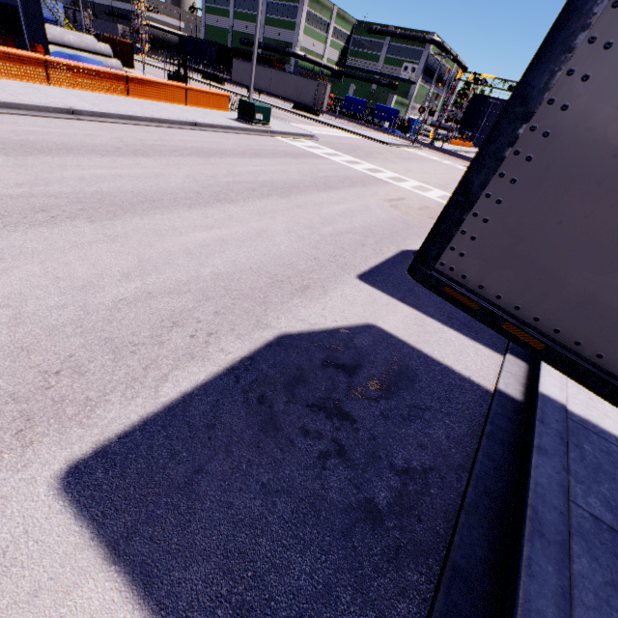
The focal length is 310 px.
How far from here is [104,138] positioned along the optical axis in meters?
9.70

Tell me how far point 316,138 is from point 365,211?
1463cm

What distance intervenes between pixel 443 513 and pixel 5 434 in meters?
3.68

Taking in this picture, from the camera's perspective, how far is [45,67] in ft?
42.2

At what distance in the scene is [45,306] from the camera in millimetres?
3586

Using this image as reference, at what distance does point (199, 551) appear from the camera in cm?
213

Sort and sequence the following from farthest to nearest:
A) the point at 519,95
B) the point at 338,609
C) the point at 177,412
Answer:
the point at 177,412
the point at 338,609
the point at 519,95

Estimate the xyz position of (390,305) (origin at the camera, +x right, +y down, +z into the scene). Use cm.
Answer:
(144, -6, 544)

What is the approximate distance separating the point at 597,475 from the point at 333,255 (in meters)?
5.07

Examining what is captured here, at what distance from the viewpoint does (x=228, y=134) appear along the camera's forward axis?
15.2m

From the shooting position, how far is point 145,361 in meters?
3.29

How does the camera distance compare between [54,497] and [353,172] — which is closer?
[54,497]

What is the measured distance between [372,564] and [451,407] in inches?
82.2

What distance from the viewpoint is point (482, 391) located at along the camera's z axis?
164 inches

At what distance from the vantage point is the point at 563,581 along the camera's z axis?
224cm

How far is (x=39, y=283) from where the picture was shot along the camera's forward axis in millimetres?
3865

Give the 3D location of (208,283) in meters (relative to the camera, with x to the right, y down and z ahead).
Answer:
(-1.54, -0.39, 4.70)

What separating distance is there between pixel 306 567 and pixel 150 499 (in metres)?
1.24

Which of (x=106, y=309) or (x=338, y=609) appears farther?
(x=106, y=309)

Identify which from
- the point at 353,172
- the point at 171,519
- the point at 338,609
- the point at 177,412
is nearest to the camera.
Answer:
the point at 338,609

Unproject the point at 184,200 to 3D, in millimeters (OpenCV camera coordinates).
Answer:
(-2869, -2512, 7145)

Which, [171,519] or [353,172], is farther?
[353,172]

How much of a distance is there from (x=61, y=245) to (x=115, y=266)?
94 cm
